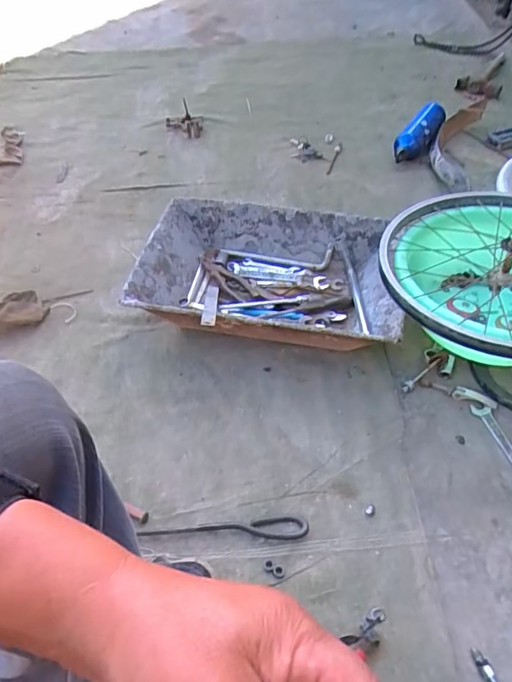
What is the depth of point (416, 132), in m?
1.19
